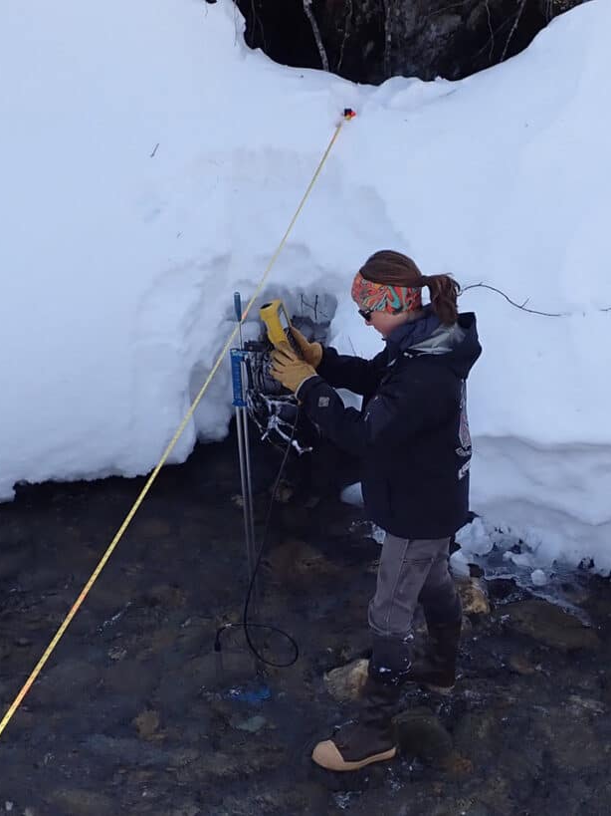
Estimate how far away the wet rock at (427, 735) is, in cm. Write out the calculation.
Edge pixels: (423, 707), (423, 762)
Physical size ≈ 21.1 cm
Size in pixels = 762 - 707 = 55 px
Focal length ≈ 810 px
Depth = focal length * physical size / size in pixels = 810 * 21.1 / 55 = 310.7 cm
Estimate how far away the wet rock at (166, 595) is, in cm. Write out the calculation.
Edge pixels: (147, 591), (186, 600)
Physical size ≈ 18.1 cm
Size in pixels = sqrt((186 - 147)^2 + (600 - 591)^2) = 40 px
Depth = focal length * physical size / size in pixels = 810 * 18.1 / 40 = 366.5 cm
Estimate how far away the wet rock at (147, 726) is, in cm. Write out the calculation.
Edge pixels: (147, 709), (147, 739)
Physical size ≈ 11.4 cm
Size in pixels = 739 - 709 = 30 px
Depth = focal length * physical size / size in pixels = 810 * 11.4 / 30 = 307.8 cm
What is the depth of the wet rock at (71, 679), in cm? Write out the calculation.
Edge pixels: (34, 686), (101, 676)
Physical size ≈ 27.6 cm
Size in pixels = sqrt((101 - 34)^2 + (686 - 676)^2) = 68 px
Depth = focal length * physical size / size in pixels = 810 * 27.6 / 68 = 328.8 cm
